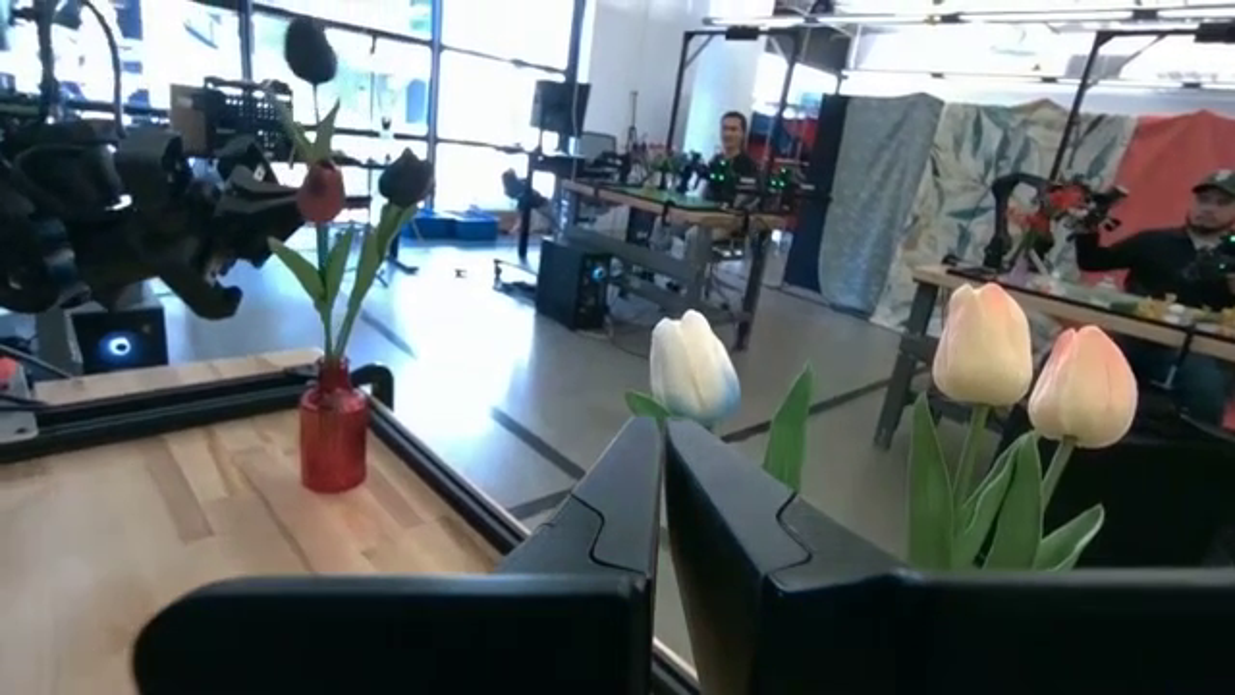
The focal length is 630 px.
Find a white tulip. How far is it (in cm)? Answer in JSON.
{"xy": [697, 389], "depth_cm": 22.2}
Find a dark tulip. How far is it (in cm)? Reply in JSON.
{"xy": [406, 182], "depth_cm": 49.7}
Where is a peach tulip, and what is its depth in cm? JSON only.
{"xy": [985, 354], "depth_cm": 24.1}
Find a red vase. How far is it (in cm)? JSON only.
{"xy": [332, 402], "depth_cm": 57.7}
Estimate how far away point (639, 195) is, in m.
3.557
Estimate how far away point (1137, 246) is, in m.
2.430
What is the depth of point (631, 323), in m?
3.958
